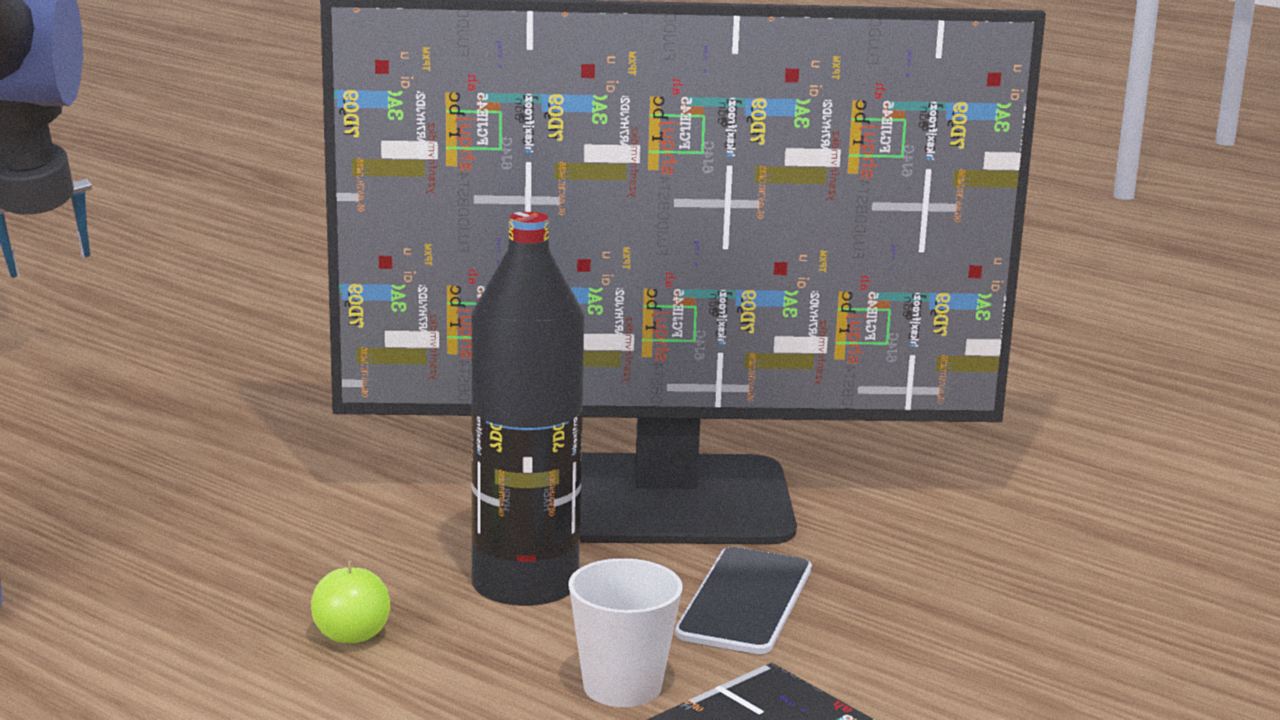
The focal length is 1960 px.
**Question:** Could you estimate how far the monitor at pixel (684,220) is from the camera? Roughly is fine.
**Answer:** Around 165 cm.

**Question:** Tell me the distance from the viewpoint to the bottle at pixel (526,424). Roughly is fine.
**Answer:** Maybe 151 cm.

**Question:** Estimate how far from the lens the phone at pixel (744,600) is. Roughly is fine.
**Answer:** 157 cm.

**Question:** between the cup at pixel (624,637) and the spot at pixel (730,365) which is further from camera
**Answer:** The spot at pixel (730,365) is deeper.

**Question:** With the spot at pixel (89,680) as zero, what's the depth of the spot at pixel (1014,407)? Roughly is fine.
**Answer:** The gap is 54 cm.

